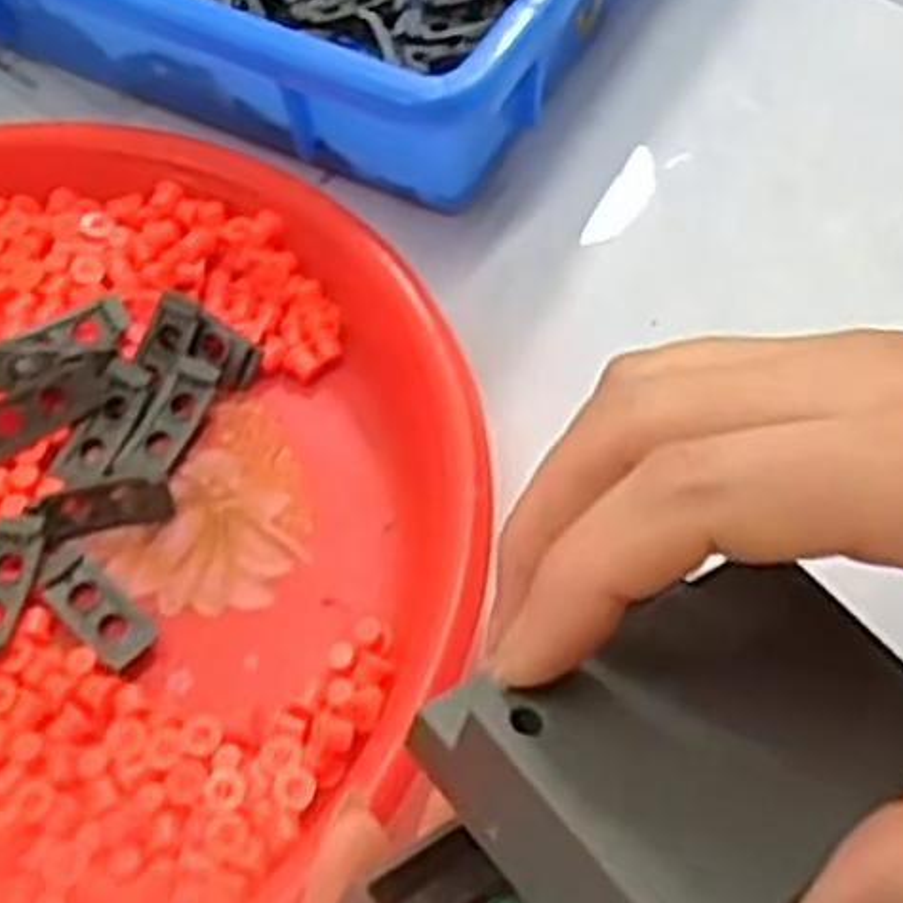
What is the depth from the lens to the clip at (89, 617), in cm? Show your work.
Opposite edges: (48, 559), (144, 658)
Physical span parallel to the image plane ≈ 3.3 cm
Span in pixels = √((144 - 48)² + (658 - 559)²) = 138 px
Focal length ≈ 1350 px
Depth = focal length × physical span / span in pixels = 1350 × 3.3 / 138 = 32.3 cm
